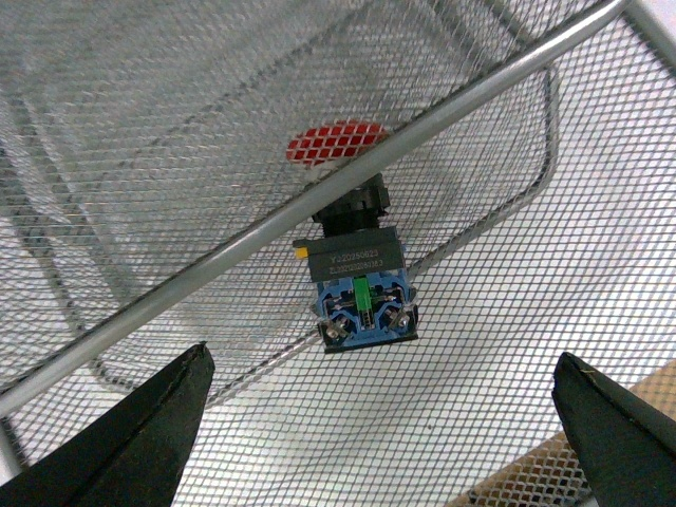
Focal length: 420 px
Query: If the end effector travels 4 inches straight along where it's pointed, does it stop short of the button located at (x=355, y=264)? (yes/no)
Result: No
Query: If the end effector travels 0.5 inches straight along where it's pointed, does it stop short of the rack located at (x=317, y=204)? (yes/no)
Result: Yes
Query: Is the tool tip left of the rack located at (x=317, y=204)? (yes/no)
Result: No
